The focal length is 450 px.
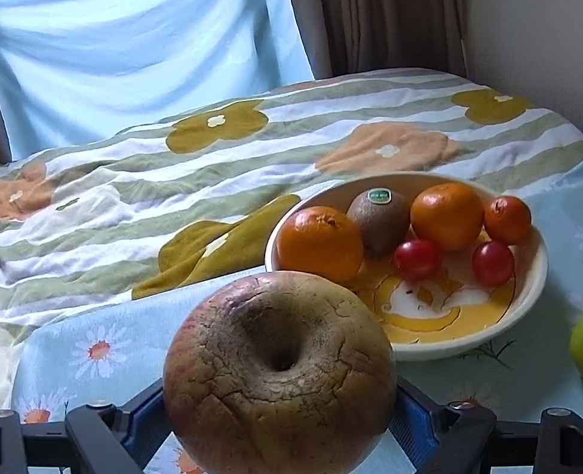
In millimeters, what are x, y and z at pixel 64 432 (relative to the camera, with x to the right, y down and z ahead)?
(-52, 43, 85)

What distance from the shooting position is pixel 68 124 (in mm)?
1440

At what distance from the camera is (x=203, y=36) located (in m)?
1.429

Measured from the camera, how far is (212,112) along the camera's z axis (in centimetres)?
118.4

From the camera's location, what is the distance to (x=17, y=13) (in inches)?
46.48

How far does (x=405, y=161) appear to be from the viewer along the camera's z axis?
830 mm

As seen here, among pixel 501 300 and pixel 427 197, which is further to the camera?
pixel 427 197

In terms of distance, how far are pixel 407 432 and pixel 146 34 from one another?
1563 millimetres

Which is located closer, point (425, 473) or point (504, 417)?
point (425, 473)

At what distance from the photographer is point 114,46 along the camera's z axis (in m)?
1.358

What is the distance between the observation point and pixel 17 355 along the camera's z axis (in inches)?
23.04

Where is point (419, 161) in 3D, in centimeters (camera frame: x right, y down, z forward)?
(24.3, -14.8, 82.1)

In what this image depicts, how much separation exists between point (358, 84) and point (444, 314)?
101.7 centimetres

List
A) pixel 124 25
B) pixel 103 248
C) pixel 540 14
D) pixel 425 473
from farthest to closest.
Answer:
pixel 124 25
pixel 540 14
pixel 103 248
pixel 425 473

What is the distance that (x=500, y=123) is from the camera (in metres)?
0.917

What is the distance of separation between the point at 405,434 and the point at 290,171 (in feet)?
2.607

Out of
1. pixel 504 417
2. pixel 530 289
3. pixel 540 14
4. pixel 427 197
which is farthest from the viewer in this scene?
pixel 540 14

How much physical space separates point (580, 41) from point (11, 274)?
4.719ft

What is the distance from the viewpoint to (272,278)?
0.126 meters

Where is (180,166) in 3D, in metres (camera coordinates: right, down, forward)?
(-0.250, -0.162, 0.981)

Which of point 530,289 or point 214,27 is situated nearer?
point 530,289

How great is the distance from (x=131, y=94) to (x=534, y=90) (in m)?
1.316

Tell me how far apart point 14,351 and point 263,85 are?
1.269m
